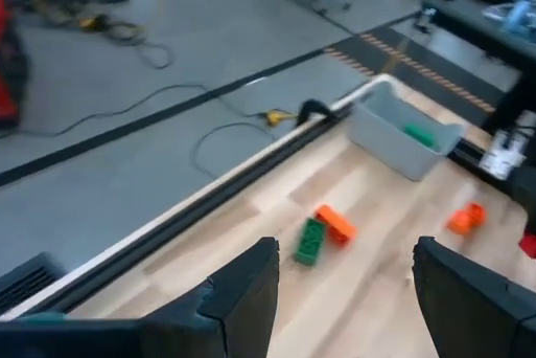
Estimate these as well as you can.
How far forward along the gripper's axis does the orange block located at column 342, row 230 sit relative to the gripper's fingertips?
Around 33.8 cm forward.
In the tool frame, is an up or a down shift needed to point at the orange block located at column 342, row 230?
Move down.
